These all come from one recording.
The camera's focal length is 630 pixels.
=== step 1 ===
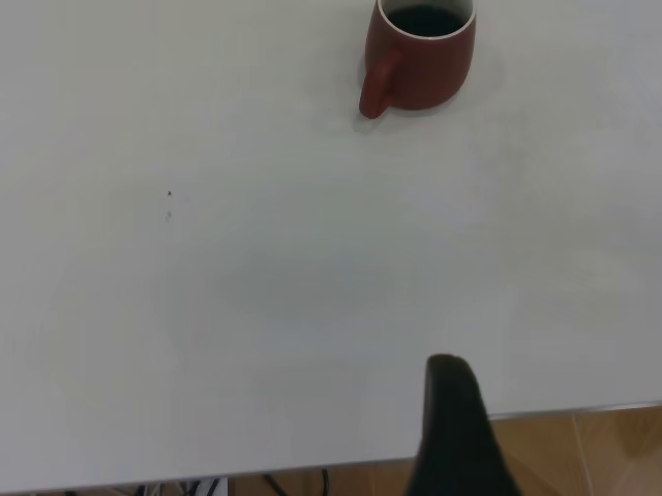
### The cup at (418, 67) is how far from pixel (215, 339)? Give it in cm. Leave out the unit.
27.4

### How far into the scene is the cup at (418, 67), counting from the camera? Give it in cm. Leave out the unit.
52.2

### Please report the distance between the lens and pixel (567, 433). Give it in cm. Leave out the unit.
134.4

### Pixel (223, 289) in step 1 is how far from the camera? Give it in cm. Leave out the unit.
51.2

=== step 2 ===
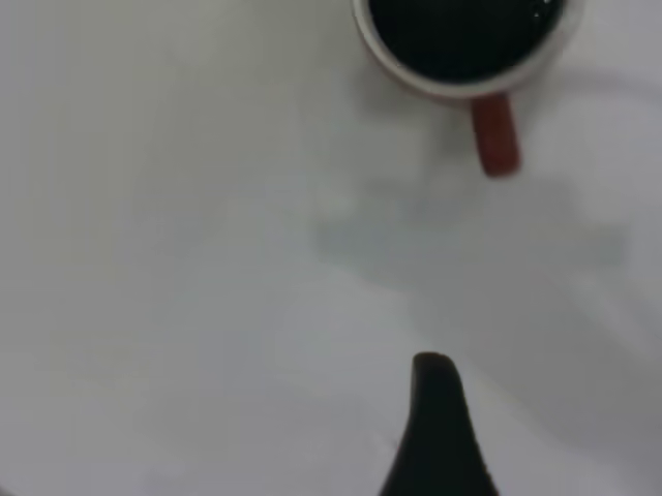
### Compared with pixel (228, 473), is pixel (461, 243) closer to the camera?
yes

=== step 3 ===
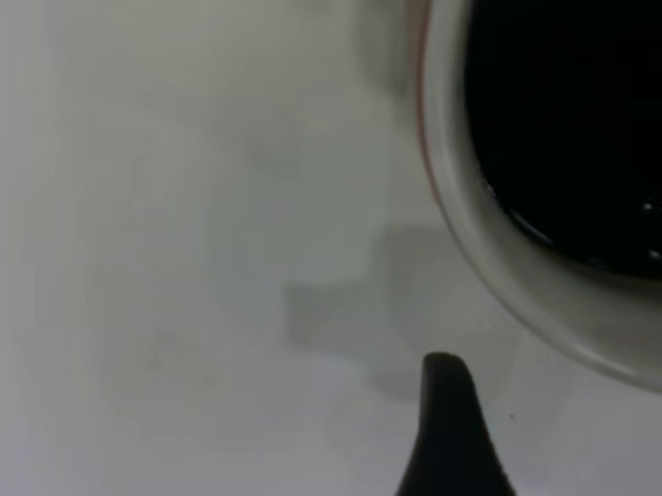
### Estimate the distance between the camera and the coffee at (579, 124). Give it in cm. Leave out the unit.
16.6

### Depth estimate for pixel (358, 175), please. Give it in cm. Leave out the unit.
19.1

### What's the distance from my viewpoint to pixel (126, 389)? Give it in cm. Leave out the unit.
24.7

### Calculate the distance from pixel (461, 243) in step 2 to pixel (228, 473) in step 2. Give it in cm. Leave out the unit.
22.9

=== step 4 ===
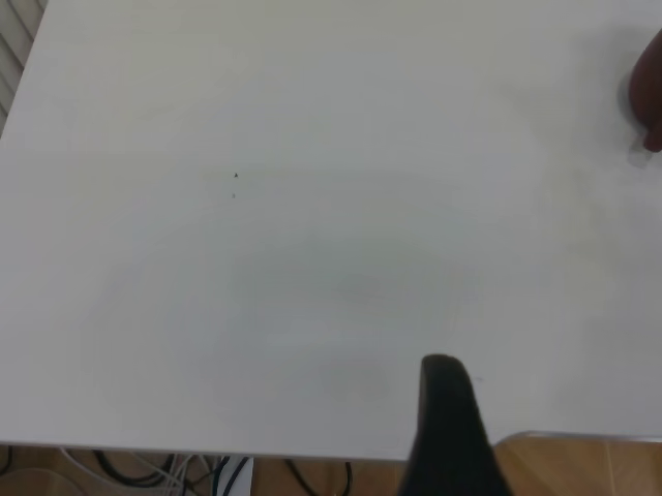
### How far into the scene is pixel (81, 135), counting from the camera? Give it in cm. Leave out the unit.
58.4

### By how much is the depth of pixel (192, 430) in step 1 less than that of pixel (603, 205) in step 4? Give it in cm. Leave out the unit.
7.5

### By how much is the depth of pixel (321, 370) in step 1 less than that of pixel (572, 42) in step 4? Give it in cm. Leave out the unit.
13.4

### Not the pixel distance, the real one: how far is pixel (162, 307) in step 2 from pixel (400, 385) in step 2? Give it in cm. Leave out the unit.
16.1

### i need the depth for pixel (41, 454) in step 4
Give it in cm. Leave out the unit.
139.8

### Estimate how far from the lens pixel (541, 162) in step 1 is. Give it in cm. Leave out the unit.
56.0

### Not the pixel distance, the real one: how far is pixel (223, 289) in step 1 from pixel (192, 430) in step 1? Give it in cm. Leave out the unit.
11.2

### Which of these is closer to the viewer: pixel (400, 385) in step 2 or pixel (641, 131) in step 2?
pixel (641, 131) in step 2

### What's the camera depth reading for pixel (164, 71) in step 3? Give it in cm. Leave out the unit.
19.2

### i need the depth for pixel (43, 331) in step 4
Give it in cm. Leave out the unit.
50.4

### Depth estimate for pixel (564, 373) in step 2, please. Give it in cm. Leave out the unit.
36.4

